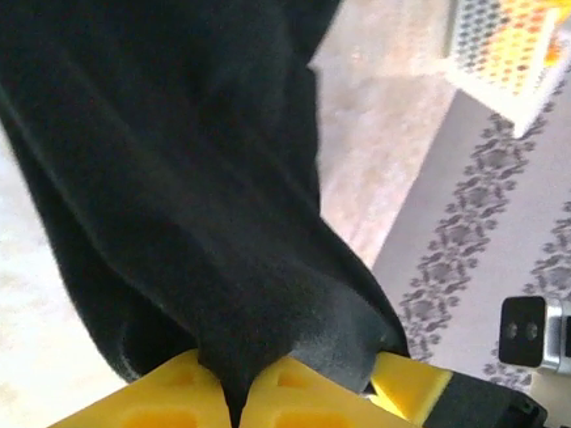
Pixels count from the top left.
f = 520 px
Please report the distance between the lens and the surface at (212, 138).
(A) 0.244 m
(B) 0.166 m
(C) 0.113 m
(A) 0.244 m
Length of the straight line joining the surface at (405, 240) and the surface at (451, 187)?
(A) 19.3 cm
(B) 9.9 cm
(B) 9.9 cm
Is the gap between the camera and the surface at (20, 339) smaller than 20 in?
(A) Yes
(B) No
(A) Yes
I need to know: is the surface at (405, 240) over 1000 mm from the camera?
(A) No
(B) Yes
(A) No
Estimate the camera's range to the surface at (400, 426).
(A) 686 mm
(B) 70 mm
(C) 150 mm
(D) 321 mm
(B) 70 mm
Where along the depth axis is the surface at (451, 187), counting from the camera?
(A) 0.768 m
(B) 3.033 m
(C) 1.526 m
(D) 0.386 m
(A) 0.768 m
